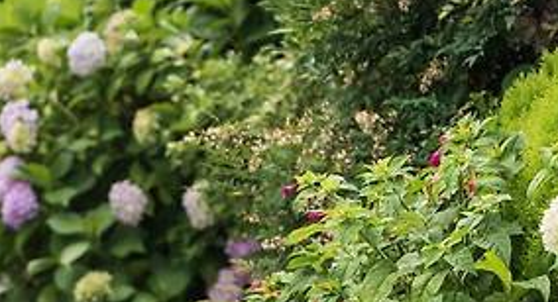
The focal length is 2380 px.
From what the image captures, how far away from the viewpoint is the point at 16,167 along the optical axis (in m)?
8.79

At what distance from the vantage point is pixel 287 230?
6668 mm

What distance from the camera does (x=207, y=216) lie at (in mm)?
8472

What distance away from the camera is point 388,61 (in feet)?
21.0

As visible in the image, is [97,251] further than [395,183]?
Yes

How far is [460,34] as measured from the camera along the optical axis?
6.19 m

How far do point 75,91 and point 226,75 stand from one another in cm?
95

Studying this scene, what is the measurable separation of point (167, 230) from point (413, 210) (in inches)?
162

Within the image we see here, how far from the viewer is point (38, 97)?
8875mm

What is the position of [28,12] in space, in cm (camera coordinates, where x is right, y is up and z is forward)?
(-97, 54, 923)

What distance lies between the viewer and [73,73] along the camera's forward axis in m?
8.79

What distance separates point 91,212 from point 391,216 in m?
4.18

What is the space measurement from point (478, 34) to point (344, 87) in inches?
21.5

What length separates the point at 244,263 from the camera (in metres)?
6.71

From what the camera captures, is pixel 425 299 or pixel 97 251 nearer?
pixel 425 299

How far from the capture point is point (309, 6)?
653 centimetres

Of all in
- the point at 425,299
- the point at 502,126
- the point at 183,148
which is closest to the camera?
the point at 425,299

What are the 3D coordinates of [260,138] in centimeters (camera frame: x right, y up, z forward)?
(-6, 4, 706)

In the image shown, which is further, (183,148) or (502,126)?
(183,148)

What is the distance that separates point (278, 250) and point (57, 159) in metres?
2.38

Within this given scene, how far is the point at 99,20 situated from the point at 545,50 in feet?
10.9

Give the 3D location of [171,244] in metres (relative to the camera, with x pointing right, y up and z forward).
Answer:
(-0.40, -0.35, 8.82)

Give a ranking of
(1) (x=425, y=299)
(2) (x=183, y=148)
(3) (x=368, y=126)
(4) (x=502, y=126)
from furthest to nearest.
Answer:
(2) (x=183, y=148) → (3) (x=368, y=126) → (4) (x=502, y=126) → (1) (x=425, y=299)
